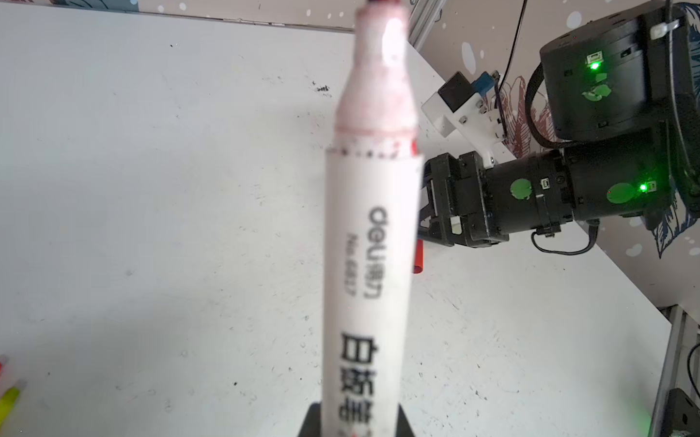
### Is the separation between the white marker at (368, 248) and the camera under 2.3 centimeters? Answer in JSON.
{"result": false}

### am i right that point (196, 320) is further from camera than point (663, 238)
Answer in JSON.
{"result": false}

### What depth would a depth sensor at the camera report for point (667, 305) (cm)? Answer in JSON.
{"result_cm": 56.8}

### Is the camera closer to point (241, 34) than to point (466, 25)? Answer in JSON.
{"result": true}

### I want to know how far the white marker at (368, 248) is from point (270, 27). [cm] Answer in JSON.
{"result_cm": 56.7}

